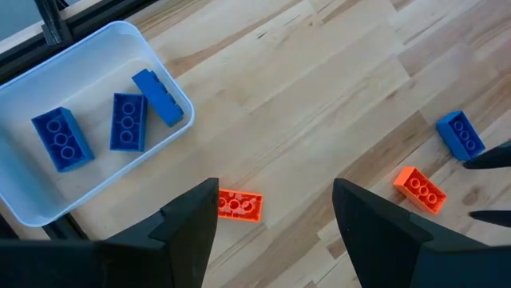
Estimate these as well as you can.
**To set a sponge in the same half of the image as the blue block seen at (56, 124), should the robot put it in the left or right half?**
left

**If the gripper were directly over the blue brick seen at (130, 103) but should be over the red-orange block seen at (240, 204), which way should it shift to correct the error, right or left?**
right

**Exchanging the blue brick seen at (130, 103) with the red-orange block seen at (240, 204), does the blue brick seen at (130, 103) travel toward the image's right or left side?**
right

